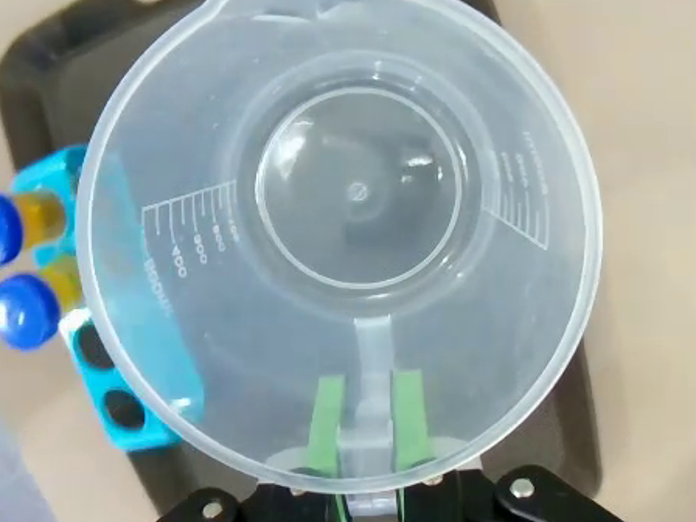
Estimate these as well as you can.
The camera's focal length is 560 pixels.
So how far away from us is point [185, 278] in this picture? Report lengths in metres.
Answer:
around 0.131 metres
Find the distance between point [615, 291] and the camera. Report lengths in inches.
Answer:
around 12.4 inches
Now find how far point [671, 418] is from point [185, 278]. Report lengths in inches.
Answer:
around 13.5 inches
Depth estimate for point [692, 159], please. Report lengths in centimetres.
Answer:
around 29.5 centimetres
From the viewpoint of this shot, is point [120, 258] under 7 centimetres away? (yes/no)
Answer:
no
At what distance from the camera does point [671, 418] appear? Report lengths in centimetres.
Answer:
around 33.0 centimetres
